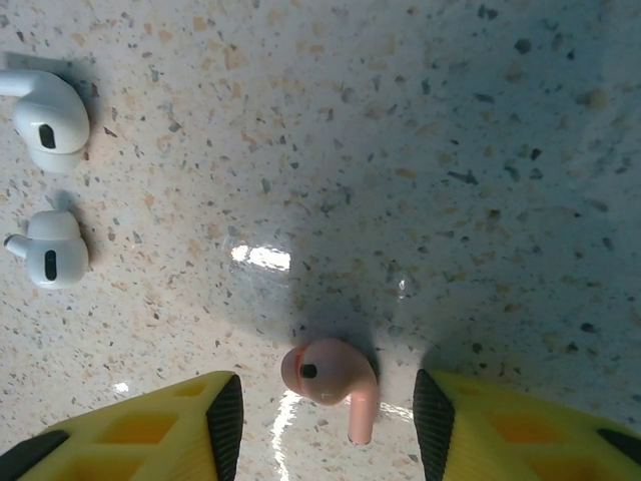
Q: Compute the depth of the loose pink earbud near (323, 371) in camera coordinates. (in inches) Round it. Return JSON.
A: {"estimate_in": 3}
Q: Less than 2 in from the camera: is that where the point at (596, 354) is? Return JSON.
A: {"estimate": false}
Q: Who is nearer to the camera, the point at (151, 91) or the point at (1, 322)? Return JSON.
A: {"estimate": "point at (151, 91)"}
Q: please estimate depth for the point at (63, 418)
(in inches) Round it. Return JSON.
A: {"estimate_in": 7}
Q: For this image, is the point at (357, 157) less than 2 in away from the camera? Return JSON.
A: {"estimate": false}
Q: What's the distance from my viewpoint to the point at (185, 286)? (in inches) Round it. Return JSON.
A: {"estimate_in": 4}
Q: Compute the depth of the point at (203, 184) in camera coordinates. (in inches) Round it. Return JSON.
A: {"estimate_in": 4}
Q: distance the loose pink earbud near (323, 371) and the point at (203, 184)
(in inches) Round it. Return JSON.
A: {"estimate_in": 2}
